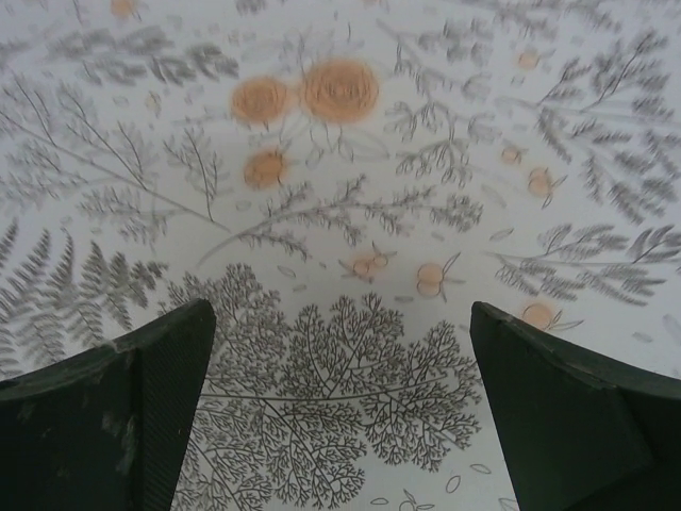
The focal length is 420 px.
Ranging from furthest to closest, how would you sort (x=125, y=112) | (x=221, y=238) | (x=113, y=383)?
1. (x=125, y=112)
2. (x=221, y=238)
3. (x=113, y=383)

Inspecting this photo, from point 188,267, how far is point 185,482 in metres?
0.090

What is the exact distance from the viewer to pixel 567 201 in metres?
0.189

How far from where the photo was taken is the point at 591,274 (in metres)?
0.180

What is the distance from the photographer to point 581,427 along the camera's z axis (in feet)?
0.263

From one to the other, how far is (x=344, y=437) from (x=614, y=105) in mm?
200

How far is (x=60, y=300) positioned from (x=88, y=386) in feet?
0.475

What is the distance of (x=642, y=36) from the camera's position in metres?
0.210

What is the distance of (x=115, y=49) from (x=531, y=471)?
269 millimetres

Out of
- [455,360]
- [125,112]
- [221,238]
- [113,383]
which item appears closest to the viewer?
[113,383]

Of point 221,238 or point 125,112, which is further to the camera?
point 125,112

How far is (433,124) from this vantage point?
203 millimetres

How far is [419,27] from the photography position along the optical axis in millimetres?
219

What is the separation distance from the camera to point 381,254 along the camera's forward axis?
0.616 feet

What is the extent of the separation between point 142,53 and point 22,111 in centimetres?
7.0

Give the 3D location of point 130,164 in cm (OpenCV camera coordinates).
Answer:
(-10.3, -4.6, 20.8)

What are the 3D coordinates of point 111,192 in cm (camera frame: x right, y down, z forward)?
(-11.1, -3.2, 20.4)

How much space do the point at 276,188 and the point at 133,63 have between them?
0.112 metres

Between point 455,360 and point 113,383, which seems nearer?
point 113,383

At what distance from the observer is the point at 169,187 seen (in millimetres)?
203

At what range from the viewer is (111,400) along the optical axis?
3.16 inches

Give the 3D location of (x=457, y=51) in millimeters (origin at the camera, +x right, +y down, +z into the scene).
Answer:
(62, -106, 214)

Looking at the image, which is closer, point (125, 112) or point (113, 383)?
point (113, 383)
